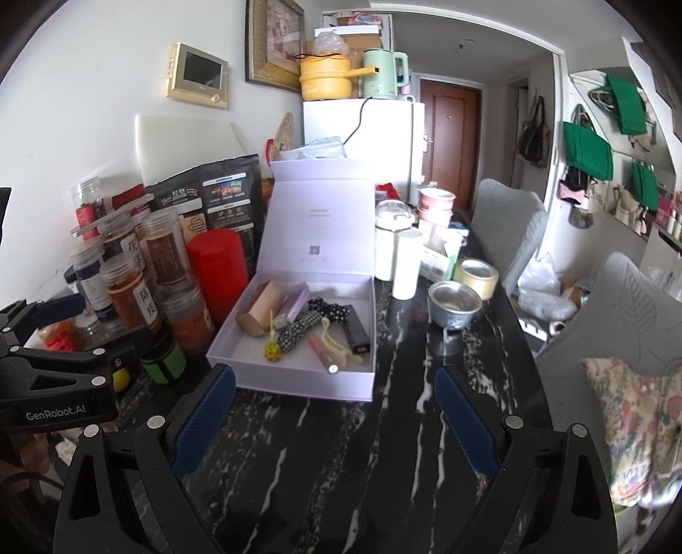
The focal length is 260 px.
[request] What's the range from the camera to the red canister @ (218,273) in millimetres?
[reply] About 393 mm.
[request] What's the range from the camera to the black lipstick @ (356,330) in millimetres?
[reply] About 385 mm.
[request] What's the range from the camera to the small purple box @ (296,303) in millimetres?
[reply] About 432 mm.
[request] What's the range from the camera to the tan carton @ (262,309) in millimetres?
[reply] About 416 mm.
[request] What's the range from the camera to point (265,422) in millimetres?
[reply] About 294 mm.
[request] What's the range from the camera to the black marble table @ (341,469) in millimetres?
[reply] About 244 mm.
[request] So how far away from us is point (229,262) in this picture in millimetres?
[reply] About 399 mm.
[request] Where along the depth axis is the cream hair clip @ (337,345), counting from the camera in millimetres?
[reply] About 378 mm.
